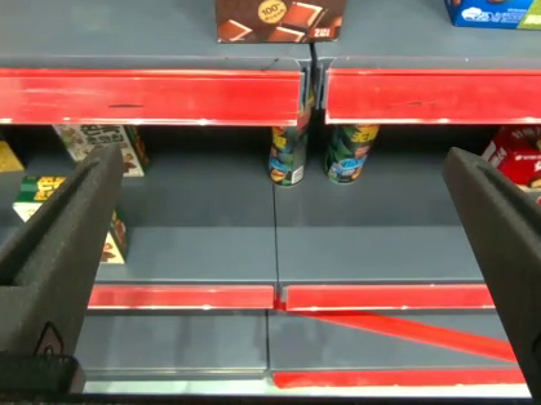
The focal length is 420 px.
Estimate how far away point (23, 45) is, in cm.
30.6
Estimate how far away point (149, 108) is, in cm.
31.5
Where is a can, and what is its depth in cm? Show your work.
Position in the image: (351, 139)
Opposite edges: (329, 143), (366, 158)
Apparent span = √((366 - 329)² + (158 - 143)²) = 40 px
Physical span ≈ 6.1 cm
Depth = focal length · physical span / apparent span = 420 · 6.1 / 40 = 64.0 cm
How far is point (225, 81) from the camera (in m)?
0.304
